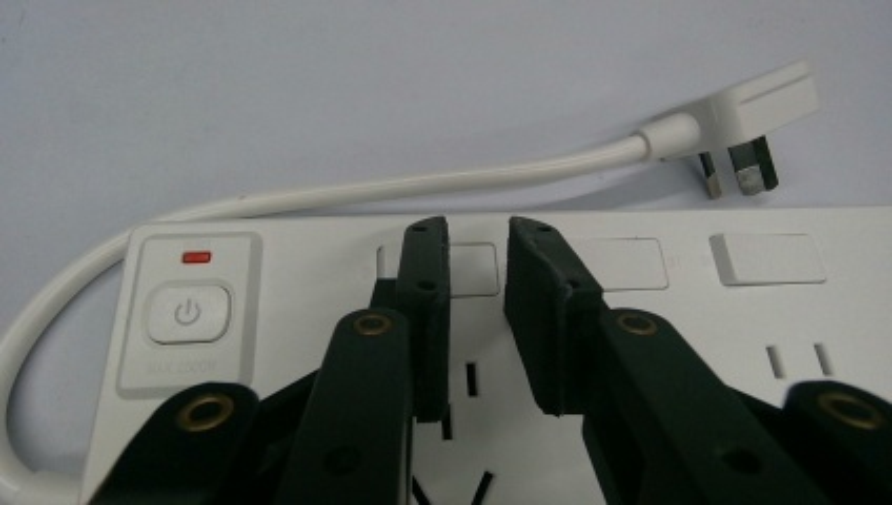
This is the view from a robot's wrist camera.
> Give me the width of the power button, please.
13 millimeters
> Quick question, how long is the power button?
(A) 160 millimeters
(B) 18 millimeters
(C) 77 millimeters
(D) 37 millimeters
(B)
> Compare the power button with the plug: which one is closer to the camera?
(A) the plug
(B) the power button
(B)
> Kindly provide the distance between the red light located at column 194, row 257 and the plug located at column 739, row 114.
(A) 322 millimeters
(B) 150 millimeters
(B)
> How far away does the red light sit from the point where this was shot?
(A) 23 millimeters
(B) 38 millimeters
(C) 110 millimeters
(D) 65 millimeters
(C)
